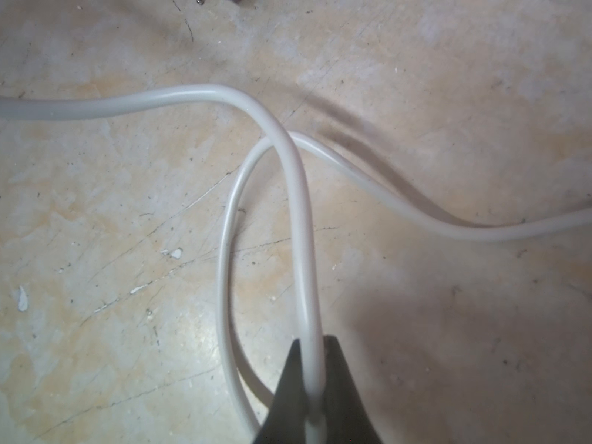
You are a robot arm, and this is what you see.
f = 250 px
Looking through the camera, the point at (59,326) is about 17.2 centimetres away.
Measured from the camera, the point at (490,378) is 10.8 centimetres away.
The point at (505,410) appears at a camera distance of 10.4 centimetres.
Comparing how far the point at (483,377) and the point at (198,427) are from the camera, the nearer is the point at (483,377).
